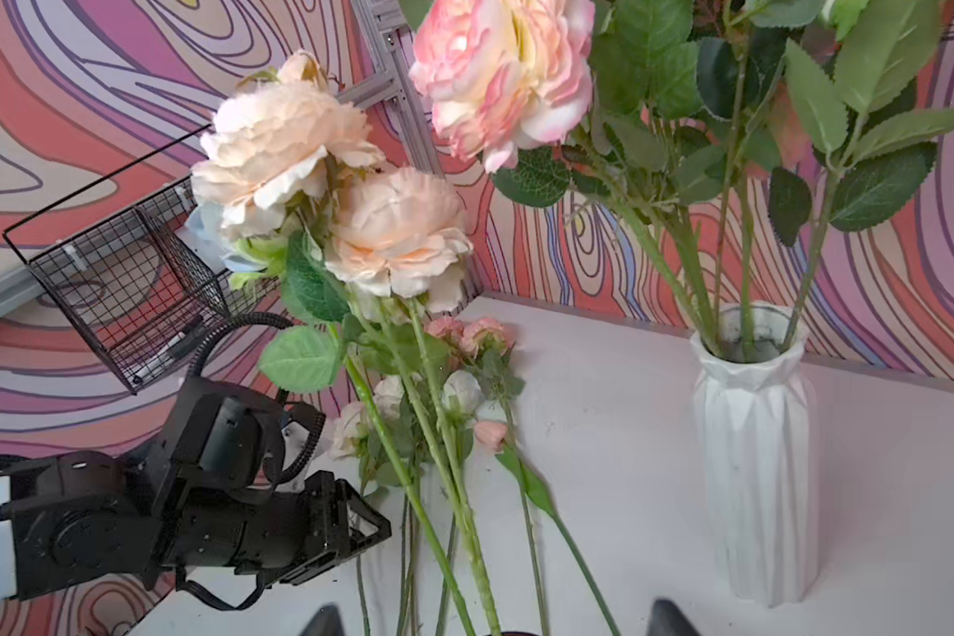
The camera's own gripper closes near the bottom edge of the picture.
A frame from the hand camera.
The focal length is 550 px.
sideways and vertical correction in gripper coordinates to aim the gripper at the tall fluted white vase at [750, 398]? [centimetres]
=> It's 17.5 cm right and 11.7 cm down in the gripper's frame.
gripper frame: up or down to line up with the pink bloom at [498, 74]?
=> In the tool frame, the vertical direction toward the pink bloom at [498, 74] is up.
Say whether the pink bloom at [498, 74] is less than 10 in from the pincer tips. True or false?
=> true
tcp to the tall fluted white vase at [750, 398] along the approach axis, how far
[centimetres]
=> 23.3 cm.
